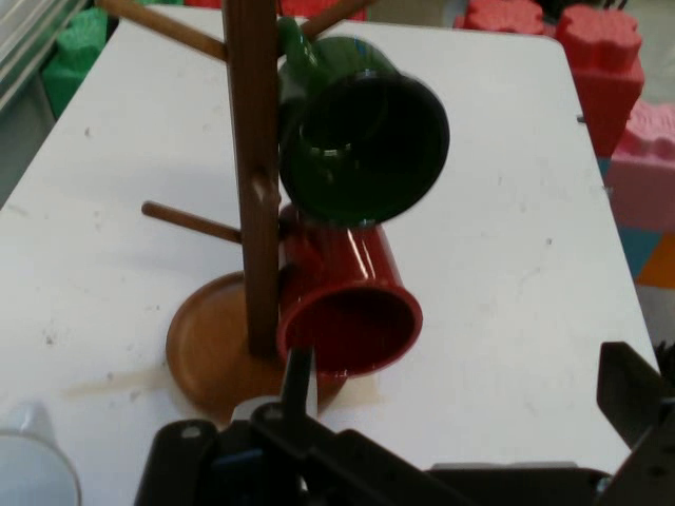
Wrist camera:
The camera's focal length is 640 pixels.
### Estimate the camera's range to the mug tree at (253, 179). Answer in a sentence. (Use 'unknown' if it's out of view.)
The camera is separated from the mug tree at (253, 179) by 34.4 centimetres.

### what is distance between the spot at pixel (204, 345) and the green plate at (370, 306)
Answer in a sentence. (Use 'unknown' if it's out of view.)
unknown

### Tell me how far it is between the spot at pixel (54, 369) and the spot at pixel (618, 207). Answer in a sentence.
A straight line from the spot at pixel (54, 369) to the spot at pixel (618, 207) would be 101.0 centimetres long.

### If I drew a straight line from the spot at pixel (537, 397) to the white mug at (33, 468), how long would it be? Answer in a sentence. (Use 'unknown' if it's out of view.)
The estimated distance from the white mug at (33, 468) to the spot at pixel (537, 397) is 35.4 centimetres.

